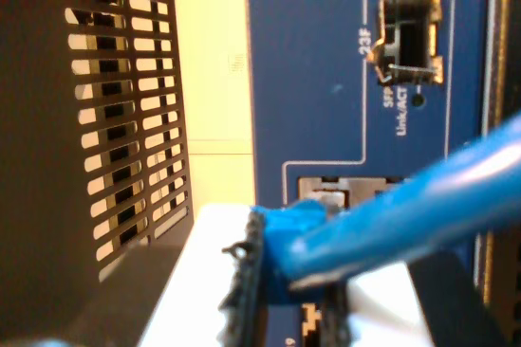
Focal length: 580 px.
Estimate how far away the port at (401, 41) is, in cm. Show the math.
True size ≈ 1.1 cm
Endpoints: (375, 42), (435, 41)
Apparent size = √((435 - 375)² + (42 - 41)²) = 60 px
Distance from the camera = focal length × true size / apparent size = 580 × 1.1 / 60 = 10.6 cm
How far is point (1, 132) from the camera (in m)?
0.276
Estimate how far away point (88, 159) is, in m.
0.354
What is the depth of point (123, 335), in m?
0.071
